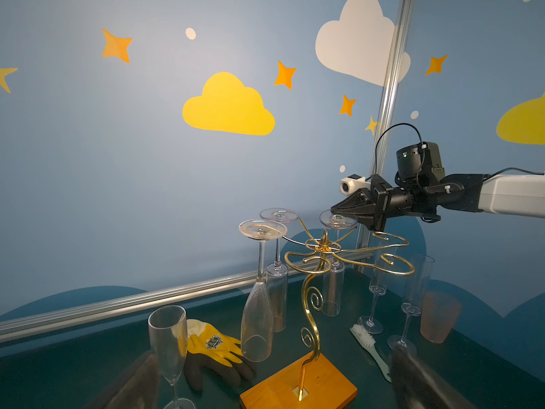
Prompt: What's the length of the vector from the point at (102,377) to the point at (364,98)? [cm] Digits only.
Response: 103.3

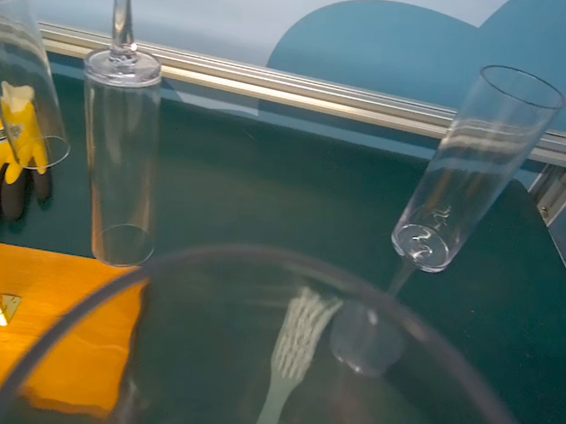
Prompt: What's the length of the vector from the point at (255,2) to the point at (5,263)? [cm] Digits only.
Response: 40.8

